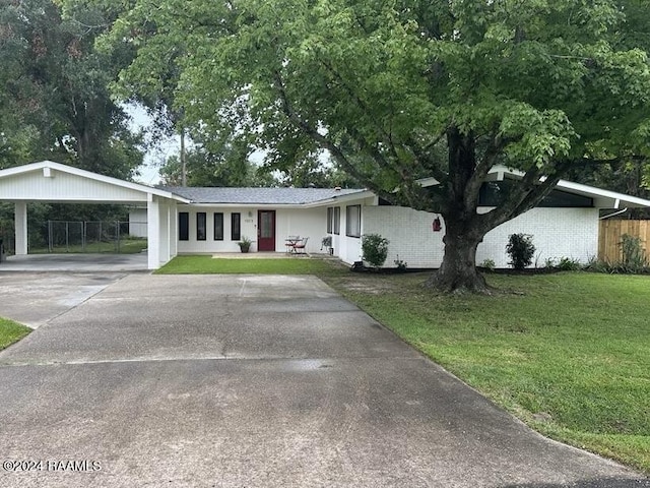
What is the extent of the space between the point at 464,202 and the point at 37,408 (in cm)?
976

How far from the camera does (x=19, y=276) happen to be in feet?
48.8

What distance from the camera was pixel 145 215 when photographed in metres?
37.1

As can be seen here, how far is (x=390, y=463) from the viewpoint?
3.51 metres

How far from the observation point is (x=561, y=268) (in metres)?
17.6

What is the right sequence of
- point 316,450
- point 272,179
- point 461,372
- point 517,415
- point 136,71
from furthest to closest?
point 272,179 → point 136,71 → point 461,372 → point 517,415 → point 316,450

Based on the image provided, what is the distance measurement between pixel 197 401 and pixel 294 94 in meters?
6.44

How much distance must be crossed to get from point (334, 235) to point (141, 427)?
18.8m

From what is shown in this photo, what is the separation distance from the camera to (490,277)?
51.4ft

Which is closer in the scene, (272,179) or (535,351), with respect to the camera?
(535,351)

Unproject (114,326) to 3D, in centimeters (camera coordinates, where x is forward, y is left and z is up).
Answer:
(802, 322, -126)

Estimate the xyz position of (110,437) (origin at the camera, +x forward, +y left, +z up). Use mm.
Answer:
(3869, 1582, -1425)

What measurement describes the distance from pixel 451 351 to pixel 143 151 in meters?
29.8

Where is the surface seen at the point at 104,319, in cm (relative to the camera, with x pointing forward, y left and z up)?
(855, 360, -123)

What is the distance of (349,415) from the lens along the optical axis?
172 inches

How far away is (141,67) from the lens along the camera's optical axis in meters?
10.4

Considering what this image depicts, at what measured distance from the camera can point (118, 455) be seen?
355cm

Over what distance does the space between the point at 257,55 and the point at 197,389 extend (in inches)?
207

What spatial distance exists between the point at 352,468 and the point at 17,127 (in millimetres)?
27526

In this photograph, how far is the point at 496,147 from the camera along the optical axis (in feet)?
32.6

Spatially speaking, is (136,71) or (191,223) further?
(191,223)

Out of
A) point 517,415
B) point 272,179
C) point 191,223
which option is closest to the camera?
point 517,415

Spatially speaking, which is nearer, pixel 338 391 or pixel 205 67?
pixel 338 391
